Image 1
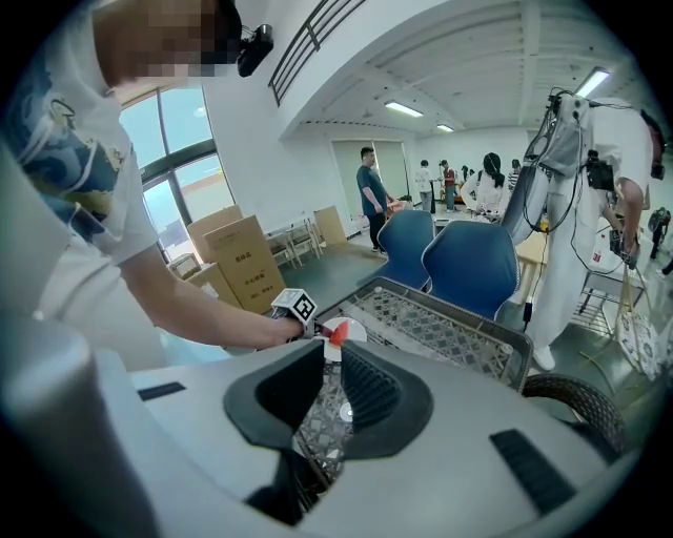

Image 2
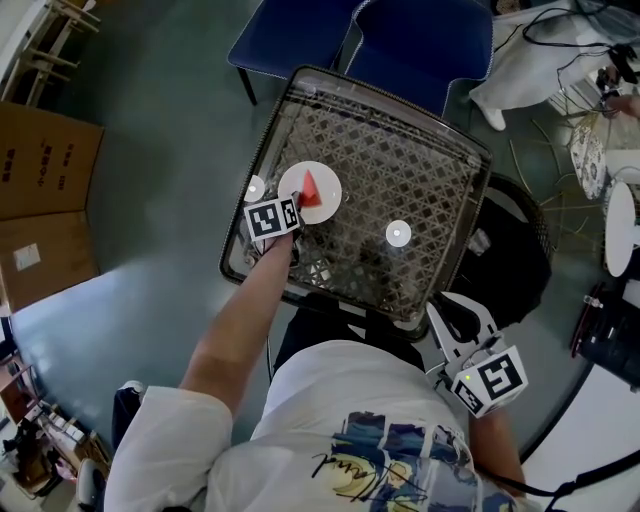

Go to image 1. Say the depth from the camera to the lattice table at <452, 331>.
That's 1.3 ft.
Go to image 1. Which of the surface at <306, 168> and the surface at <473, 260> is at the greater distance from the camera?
the surface at <306, 168>
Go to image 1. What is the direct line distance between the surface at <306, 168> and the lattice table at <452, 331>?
Estimated: 13.1 ft.
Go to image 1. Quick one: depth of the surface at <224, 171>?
8.1 ft or so.
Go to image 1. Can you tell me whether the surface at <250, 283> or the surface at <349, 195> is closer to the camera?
Should be the surface at <250, 283>.
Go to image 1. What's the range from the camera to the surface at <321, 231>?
Its depth is about 12.3 ft.
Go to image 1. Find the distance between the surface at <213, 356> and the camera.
Around 4.7 ft.
